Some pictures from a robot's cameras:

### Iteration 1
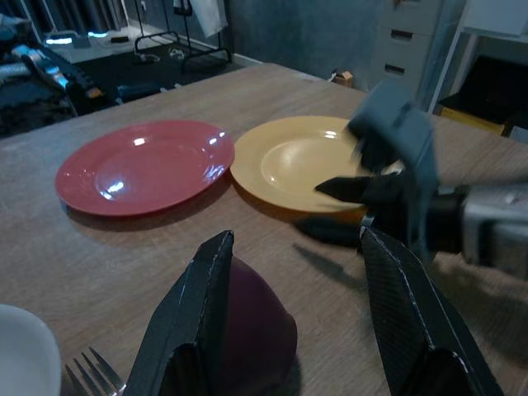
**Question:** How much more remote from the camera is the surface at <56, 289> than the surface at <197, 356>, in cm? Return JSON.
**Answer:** {"value_cm": 22.4}

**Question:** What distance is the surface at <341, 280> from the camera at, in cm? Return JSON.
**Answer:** {"value_cm": 28.9}

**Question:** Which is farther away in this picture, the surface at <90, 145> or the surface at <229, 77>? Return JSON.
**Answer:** {"value": "surface at <229, 77>"}

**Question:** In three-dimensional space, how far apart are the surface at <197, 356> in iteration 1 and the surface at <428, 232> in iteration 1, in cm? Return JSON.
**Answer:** {"value_cm": 21.1}

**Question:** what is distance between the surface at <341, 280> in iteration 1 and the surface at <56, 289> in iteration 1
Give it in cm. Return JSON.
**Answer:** {"value_cm": 24.4}


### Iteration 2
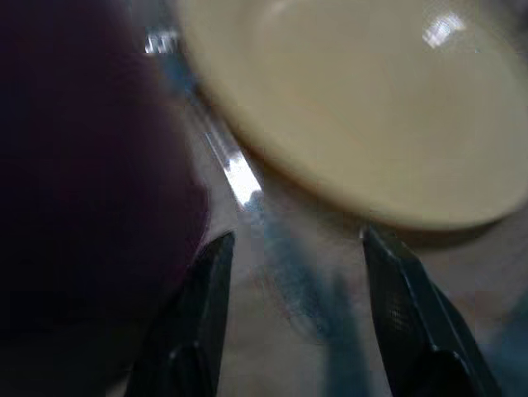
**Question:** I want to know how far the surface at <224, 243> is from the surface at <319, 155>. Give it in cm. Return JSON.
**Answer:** {"value_cm": 7.0}

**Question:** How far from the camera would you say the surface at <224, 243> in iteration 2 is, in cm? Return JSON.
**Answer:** {"value_cm": 9.6}

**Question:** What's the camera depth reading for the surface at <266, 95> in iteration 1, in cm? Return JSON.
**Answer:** {"value_cm": 63.4}


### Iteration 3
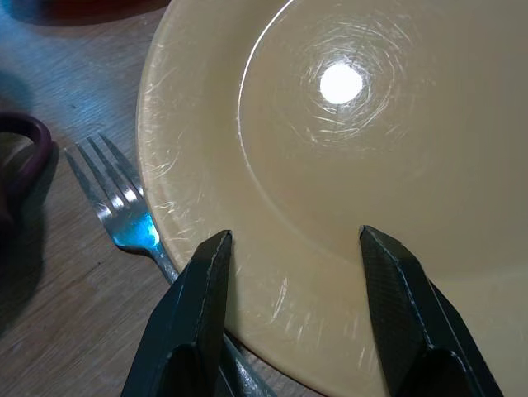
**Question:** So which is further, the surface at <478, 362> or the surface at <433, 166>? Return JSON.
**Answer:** {"value": "surface at <433, 166>"}

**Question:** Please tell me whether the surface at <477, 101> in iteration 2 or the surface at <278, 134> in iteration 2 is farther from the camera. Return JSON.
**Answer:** {"value": "surface at <477, 101> in iteration 2"}


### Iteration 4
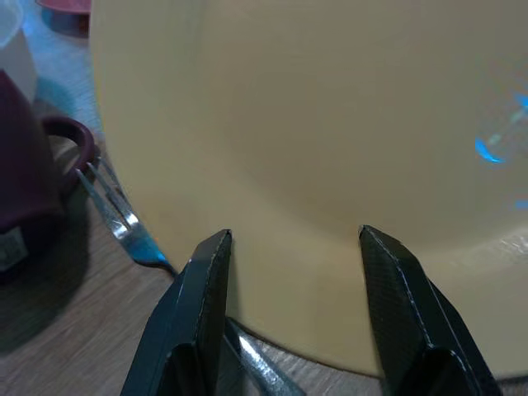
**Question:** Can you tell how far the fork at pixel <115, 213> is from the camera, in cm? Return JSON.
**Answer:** {"value_cm": 14.0}

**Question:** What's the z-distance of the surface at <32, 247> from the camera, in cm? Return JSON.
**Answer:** {"value_cm": 13.0}


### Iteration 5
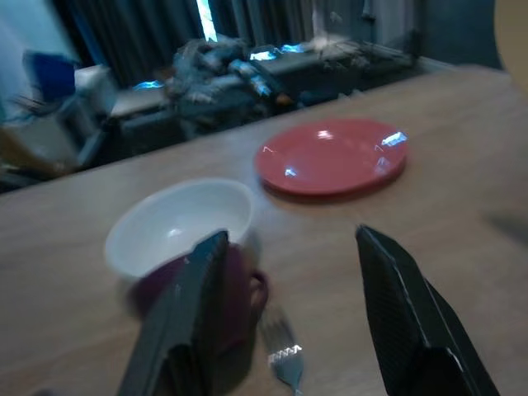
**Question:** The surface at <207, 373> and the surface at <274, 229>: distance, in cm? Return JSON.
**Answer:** {"value_cm": 31.9}

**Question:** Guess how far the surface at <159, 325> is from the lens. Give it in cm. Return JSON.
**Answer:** {"value_cm": 7.2}

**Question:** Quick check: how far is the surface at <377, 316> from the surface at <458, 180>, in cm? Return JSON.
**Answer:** {"value_cm": 36.8}

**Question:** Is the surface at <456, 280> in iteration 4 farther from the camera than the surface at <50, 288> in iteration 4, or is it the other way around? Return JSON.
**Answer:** {"value": "surface at <50, 288> in iteration 4"}

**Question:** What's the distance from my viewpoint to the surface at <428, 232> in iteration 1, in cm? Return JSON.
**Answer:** {"value_cm": 23.7}

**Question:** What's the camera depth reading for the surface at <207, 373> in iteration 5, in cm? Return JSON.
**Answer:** {"value_cm": 7.4}

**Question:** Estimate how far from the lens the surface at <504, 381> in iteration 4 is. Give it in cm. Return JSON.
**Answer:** {"value_cm": 9.3}

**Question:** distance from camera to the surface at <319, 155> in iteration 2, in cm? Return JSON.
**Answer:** {"value_cm": 14.9}

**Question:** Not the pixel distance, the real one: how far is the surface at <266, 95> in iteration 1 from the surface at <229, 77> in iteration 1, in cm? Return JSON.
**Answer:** {"value_cm": 13.4}

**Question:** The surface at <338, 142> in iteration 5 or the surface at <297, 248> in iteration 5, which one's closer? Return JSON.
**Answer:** {"value": "surface at <297, 248> in iteration 5"}

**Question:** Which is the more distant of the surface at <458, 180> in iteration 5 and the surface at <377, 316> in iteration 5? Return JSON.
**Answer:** {"value": "surface at <458, 180> in iteration 5"}

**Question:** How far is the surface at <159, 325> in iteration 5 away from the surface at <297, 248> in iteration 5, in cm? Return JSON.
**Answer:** {"value_cm": 29.5}

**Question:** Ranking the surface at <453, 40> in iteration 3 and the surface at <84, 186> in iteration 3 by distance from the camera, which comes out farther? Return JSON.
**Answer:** {"value": "surface at <84, 186> in iteration 3"}

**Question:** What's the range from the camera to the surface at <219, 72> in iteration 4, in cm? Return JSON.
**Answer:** {"value_cm": 12.5}

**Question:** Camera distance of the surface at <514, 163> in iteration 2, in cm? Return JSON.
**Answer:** {"value_cm": 18.2}

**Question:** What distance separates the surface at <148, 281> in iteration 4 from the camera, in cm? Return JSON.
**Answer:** {"value_cm": 12.4}

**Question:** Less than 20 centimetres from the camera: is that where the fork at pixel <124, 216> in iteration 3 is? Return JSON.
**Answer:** {"value": true}

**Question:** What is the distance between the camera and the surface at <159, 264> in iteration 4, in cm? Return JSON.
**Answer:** {"value_cm": 12.7}

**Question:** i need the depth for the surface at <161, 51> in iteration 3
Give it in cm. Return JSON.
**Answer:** {"value_cm": 12.9}

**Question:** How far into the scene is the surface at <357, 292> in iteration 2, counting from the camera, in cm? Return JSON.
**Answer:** {"value_cm": 13.4}

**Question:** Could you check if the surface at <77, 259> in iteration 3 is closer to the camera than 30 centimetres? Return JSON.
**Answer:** {"value": true}

